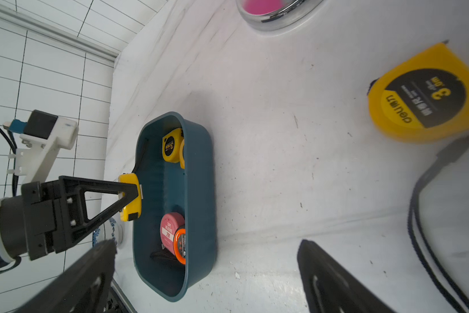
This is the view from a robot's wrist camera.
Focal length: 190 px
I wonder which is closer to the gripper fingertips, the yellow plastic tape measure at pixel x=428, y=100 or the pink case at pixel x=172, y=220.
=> yellow plastic tape measure
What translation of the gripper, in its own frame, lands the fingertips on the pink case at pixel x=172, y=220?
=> left 2.4 inches, down 6.9 inches and forward 7.0 inches
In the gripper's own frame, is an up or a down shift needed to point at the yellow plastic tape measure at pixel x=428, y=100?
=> up
